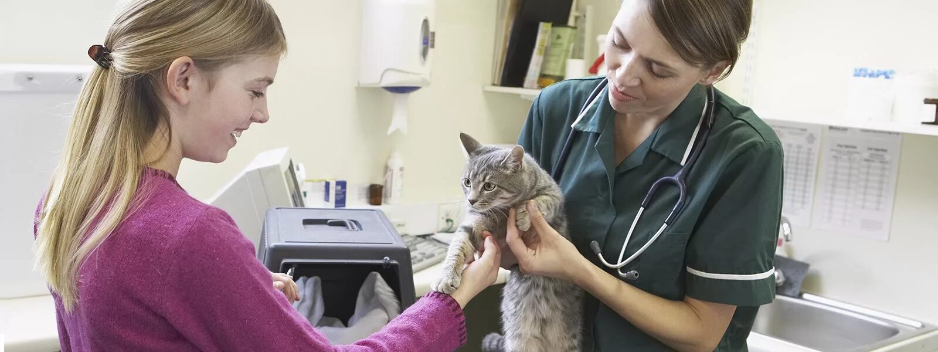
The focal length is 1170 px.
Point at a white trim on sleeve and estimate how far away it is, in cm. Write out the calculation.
Location: (731, 275)
Opposite edges: (687, 271), (773, 274)
Apparent size = sqrt((773 - 687)^2 + (274 - 271)^2) = 86 px
Physical size: about 15.0 cm
Depth = focal length * physical size / apparent size = 1170 * 15.0 / 86 = 204.1 cm
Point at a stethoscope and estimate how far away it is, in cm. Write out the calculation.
Location: (673, 178)
Opposite edges: (604, 263), (707, 87)
Apparent size = sqrt((707 - 604)^2 + (263 - 87)^2) = 204 px
Physical size: about 36.8 cm
Depth = focal length * physical size / apparent size = 1170 * 36.8 / 204 = 211.1 cm
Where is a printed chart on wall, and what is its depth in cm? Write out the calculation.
Location: (857, 182)
Opposite edges: (852, 234), (864, 129)
Apparent size = sqrt((864 - 852)^2 + (234 - 129)^2) = 106 px
Physical size: about 30.4 cm
Depth = focal length * physical size / apparent size = 1170 * 30.4 / 106 = 335.5 cm
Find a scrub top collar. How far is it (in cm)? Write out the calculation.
Location: (665, 132)
Opposite edges: (575, 121), (696, 124)
Apparent size = sqrt((696 - 575)^2 + (124 - 121)^2) = 121 px
Physical size: about 22.2 cm
Depth = focal length * physical size / apparent size = 1170 * 22.2 / 121 = 214.7 cm
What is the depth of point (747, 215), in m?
2.024
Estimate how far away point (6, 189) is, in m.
2.797
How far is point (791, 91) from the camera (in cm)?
350.7
